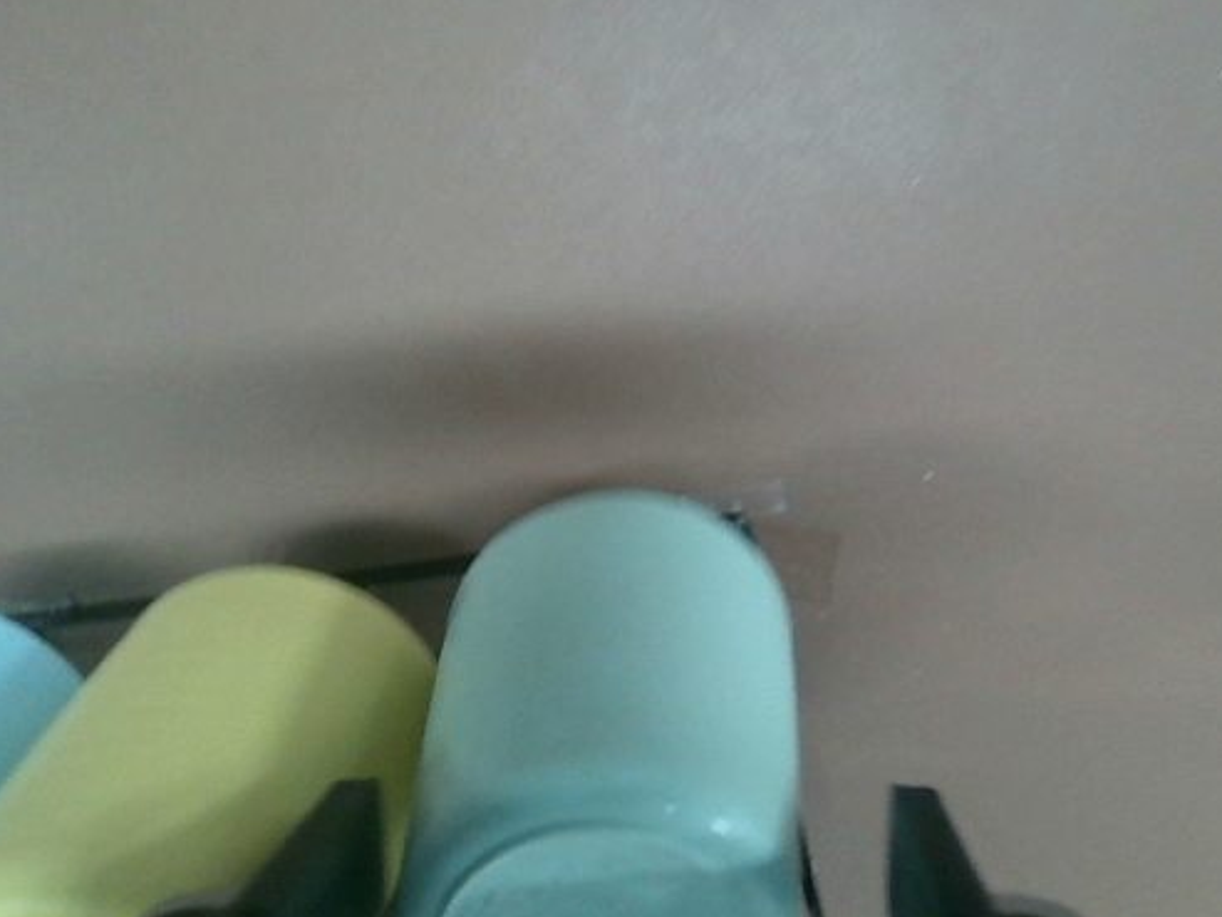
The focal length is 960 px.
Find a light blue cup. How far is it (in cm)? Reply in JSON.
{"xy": [598, 903], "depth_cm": 13.7}
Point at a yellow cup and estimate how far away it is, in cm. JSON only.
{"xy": [263, 685], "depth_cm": 16.7}
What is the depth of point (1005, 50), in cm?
26.0
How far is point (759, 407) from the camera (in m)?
0.28
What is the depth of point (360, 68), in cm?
25.1
